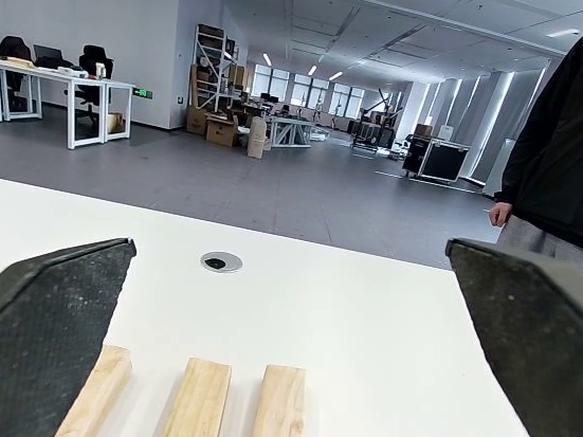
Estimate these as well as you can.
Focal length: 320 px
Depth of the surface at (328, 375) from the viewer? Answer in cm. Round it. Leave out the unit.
30
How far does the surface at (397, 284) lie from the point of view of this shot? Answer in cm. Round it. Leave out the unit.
50
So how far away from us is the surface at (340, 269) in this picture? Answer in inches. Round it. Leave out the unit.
20
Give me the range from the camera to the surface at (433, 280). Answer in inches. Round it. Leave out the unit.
21
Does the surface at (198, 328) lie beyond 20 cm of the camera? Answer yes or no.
Yes
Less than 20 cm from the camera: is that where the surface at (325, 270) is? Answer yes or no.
No
